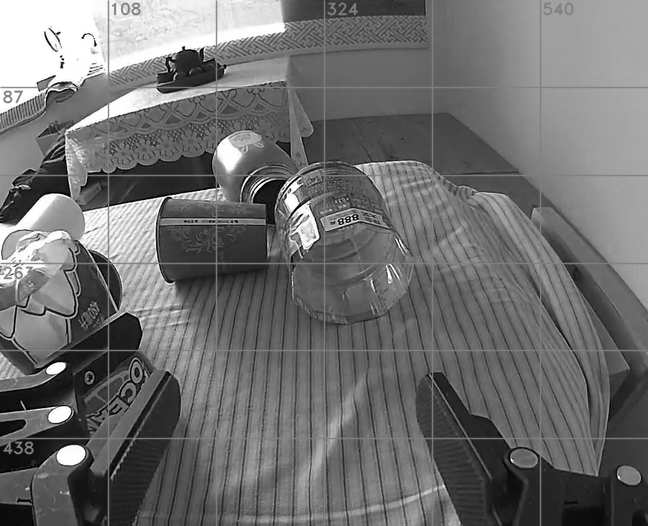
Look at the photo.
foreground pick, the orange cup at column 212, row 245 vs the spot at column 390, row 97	the orange cup at column 212, row 245
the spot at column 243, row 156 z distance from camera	360 millimetres
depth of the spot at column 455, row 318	257 millimetres
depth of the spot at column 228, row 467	188 millimetres
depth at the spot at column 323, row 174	273 millimetres
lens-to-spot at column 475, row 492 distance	71 millimetres
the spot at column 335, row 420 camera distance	209 millimetres
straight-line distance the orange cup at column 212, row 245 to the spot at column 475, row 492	259 millimetres
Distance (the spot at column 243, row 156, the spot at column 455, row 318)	241 millimetres
